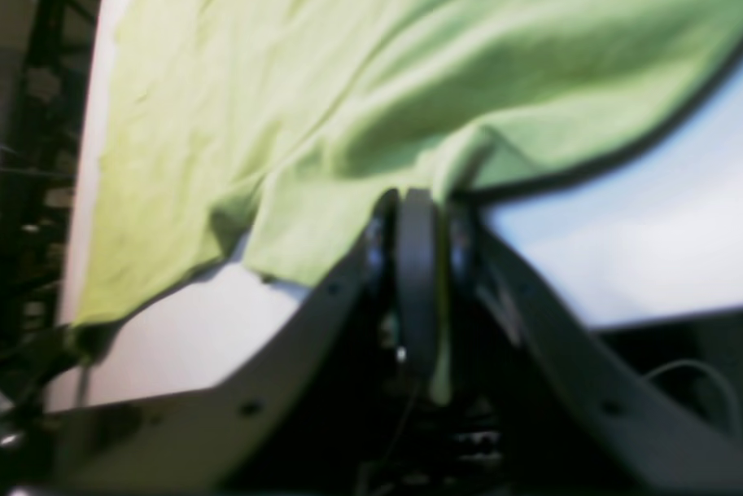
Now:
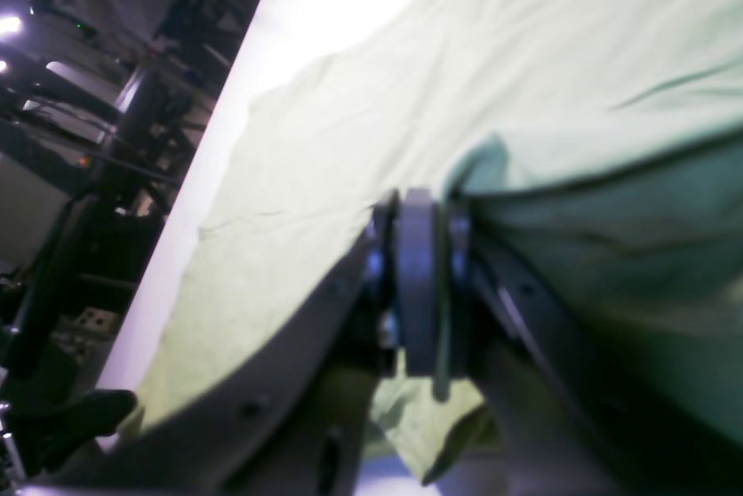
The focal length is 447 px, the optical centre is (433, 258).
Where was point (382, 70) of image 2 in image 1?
out of view
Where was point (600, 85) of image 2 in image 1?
out of view
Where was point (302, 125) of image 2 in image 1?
[154, 12]
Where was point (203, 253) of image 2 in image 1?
[106, 178]
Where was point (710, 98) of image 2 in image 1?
out of view
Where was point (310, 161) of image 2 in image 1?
[165, 27]
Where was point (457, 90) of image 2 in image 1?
out of view
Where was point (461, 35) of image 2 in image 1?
out of view
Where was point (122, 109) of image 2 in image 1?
out of view
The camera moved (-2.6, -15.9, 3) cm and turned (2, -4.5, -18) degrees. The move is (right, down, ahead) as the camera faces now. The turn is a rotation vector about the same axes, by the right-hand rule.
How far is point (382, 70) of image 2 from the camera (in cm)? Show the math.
Match in image 1: out of view, so can't triangulate
Depth ≈ 34.3 cm
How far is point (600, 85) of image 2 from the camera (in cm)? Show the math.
Match in image 1: out of view, so can't triangulate
Depth ≈ 19.4 cm
